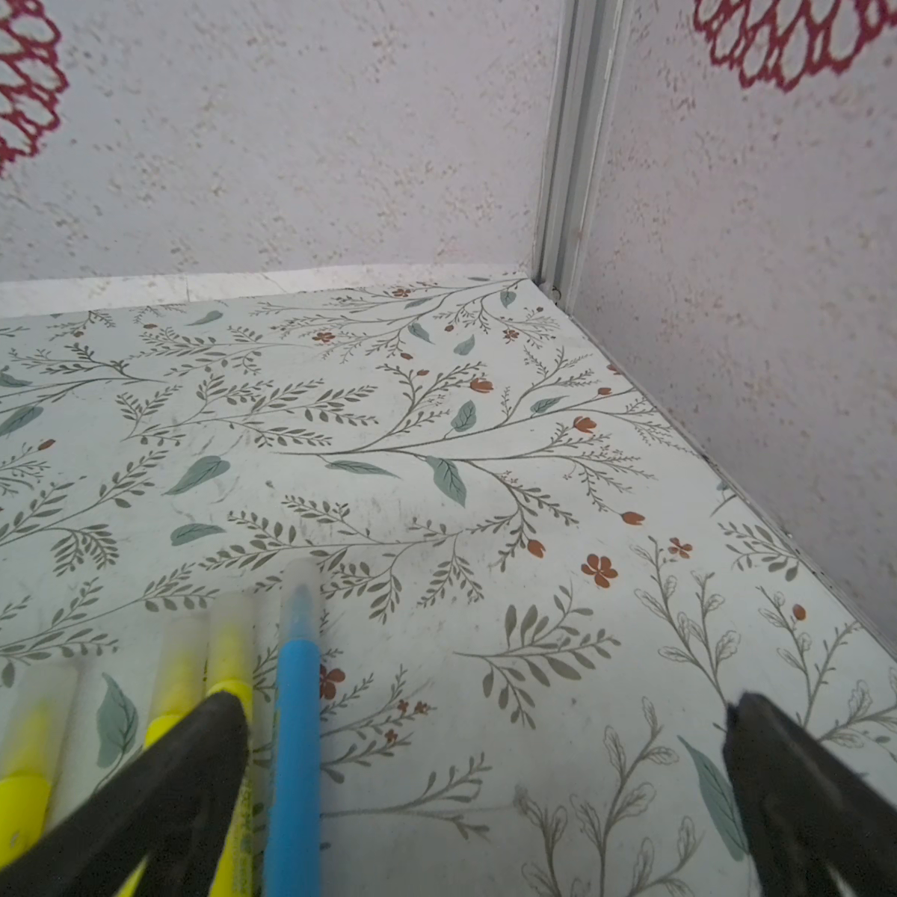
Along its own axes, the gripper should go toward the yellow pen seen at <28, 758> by 0.147 m left and 0.067 m down.
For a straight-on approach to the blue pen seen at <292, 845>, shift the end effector 0.057 m left and 0.075 m down.
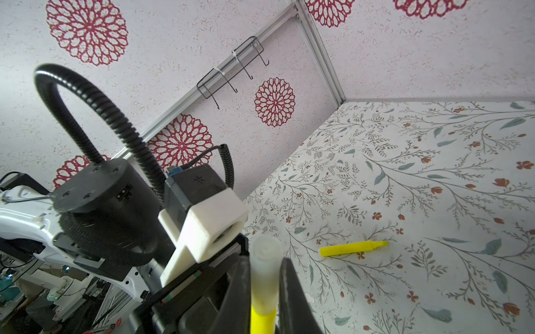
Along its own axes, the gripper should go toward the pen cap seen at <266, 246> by 0.000 m left and 0.018 m up.
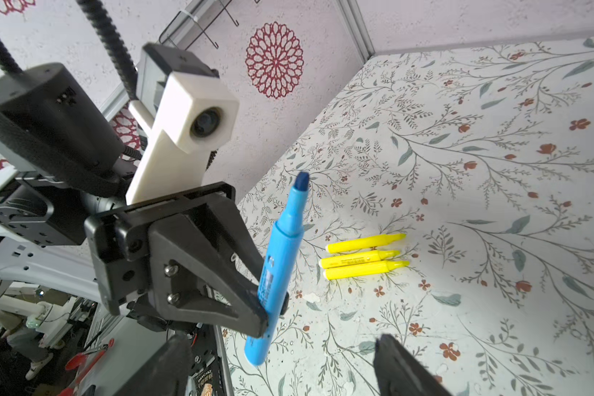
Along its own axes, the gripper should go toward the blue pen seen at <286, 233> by 0.001 m right and 0.034 m up.
